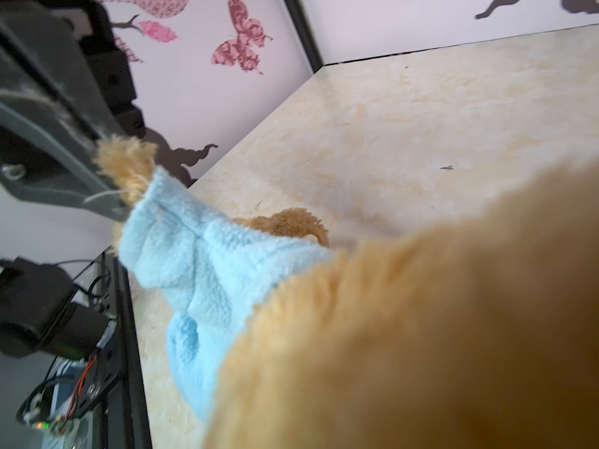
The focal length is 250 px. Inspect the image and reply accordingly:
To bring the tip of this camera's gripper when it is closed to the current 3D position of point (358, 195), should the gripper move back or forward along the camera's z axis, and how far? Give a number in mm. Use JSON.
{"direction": "forward", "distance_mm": 237}

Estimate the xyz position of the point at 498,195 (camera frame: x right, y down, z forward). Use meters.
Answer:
(0.195, -0.027, 0.235)

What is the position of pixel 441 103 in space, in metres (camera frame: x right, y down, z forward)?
(0.217, -0.174, 0.365)

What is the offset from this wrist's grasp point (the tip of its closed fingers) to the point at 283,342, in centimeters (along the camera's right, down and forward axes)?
(-0.9, -1.3, -1.9)

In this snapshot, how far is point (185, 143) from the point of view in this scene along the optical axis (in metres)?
0.669

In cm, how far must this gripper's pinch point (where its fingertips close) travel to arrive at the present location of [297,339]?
2.4

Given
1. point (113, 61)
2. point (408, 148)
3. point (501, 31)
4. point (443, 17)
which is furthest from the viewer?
point (443, 17)

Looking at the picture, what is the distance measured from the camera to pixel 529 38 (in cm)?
35.8

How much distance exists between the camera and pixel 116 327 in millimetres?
397

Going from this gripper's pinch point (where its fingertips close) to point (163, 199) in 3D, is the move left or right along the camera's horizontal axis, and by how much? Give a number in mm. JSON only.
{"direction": "left", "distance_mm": 50}

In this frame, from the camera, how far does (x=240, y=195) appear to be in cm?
49.1

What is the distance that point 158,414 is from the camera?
0.281 m

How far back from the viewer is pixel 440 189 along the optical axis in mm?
275

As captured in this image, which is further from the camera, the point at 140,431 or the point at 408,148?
the point at 408,148

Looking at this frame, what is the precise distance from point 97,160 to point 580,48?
517 millimetres

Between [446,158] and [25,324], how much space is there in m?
0.517

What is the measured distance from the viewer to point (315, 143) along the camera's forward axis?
477mm

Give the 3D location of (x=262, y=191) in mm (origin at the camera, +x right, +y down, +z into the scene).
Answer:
(-66, -58, 461)

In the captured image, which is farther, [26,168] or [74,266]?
[74,266]

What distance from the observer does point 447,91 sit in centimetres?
37.6

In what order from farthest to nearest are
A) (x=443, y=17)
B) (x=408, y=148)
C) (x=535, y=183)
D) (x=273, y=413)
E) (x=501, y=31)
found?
1. (x=443, y=17)
2. (x=501, y=31)
3. (x=408, y=148)
4. (x=535, y=183)
5. (x=273, y=413)

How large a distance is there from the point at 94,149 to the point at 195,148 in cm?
65.1

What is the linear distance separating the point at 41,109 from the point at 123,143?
0.026 m

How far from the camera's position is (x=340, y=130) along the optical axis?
0.462 metres

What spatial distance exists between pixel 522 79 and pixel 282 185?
37.2 centimetres

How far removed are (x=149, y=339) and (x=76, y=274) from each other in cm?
42.9

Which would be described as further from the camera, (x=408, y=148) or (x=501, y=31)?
(x=501, y=31)
